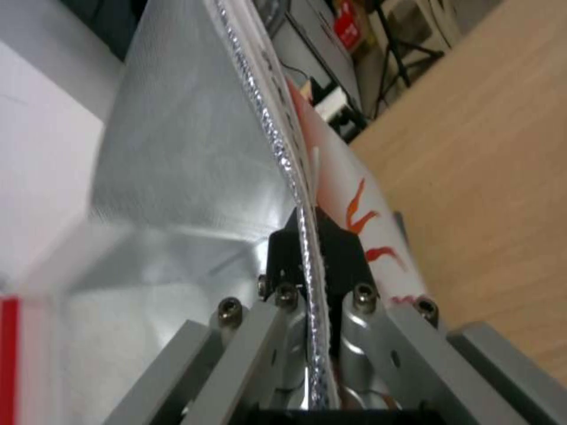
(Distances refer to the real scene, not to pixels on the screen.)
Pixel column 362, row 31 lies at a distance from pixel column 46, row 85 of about 196.0 centimeters.
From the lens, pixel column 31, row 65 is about 66.8 centimeters away.
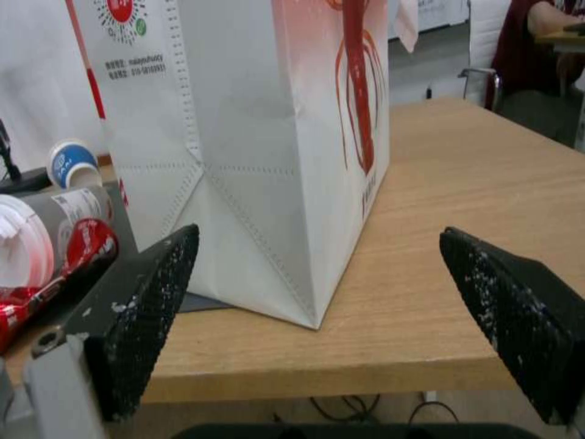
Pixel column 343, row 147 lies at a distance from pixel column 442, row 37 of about 269.0 centimeters.
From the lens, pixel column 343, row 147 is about 22.5 centimeters away.
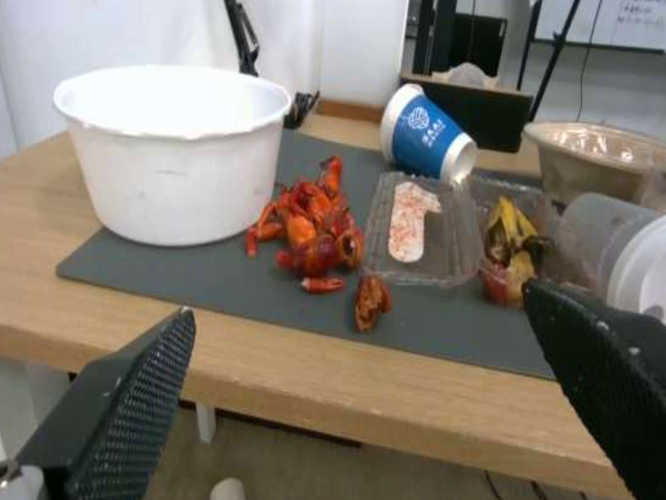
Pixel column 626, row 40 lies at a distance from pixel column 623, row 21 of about 8.1 centimeters.
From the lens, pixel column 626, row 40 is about 223.6 centimeters away.
